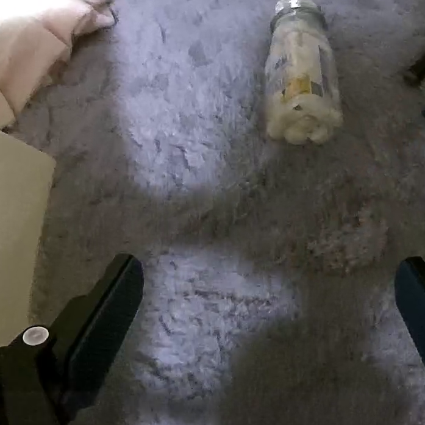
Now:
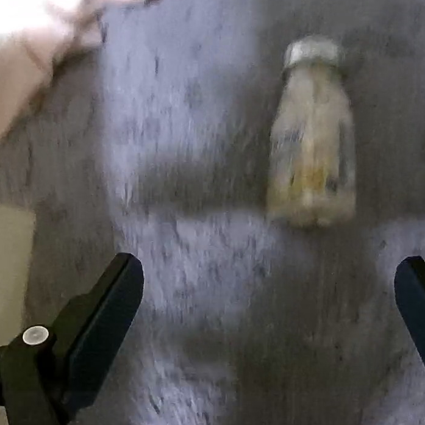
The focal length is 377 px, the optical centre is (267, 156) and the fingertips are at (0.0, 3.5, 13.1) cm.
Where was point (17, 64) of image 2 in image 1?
[40, 40]
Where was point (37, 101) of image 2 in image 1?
[57, 72]
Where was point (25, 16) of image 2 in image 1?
[46, 0]
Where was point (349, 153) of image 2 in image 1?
[332, 76]
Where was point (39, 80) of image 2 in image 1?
[60, 52]
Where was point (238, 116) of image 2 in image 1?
[235, 66]
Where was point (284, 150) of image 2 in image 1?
[275, 75]
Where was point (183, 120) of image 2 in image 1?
[188, 73]
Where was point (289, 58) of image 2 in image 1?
[275, 11]
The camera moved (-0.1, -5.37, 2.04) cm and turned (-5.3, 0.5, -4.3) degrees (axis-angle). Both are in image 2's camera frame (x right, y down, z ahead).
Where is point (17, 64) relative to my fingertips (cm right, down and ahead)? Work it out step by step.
Same point in image 1: (40, 40)
Lens distortion: too large to triangulate
Estimated depth ≈ 17.6 cm
Right of the camera ≈ -14.3 cm
Down from the camera ≈ -5.3 cm
Offset = (right, down, depth) - fingertips = (-14.3, -5.3, 17.6) - (0.0, 3.5, 13.1) = (-14.3, -8.8, 4.5) cm
Between the fingers? no
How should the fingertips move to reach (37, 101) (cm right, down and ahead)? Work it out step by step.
Same point in image 1: (57, 72)
Lens distortion: too large to triangulate
Estimated depth ≈ 19.2 cm
Right of the camera ≈ -13.7 cm
Down from the camera ≈ -3.3 cm
Offset = (right, down, depth) - fingertips = (-13.7, -3.3, 19.2) - (0.0, 3.5, 13.1) = (-13.7, -6.8, 6.1) cm
Between the fingers? no
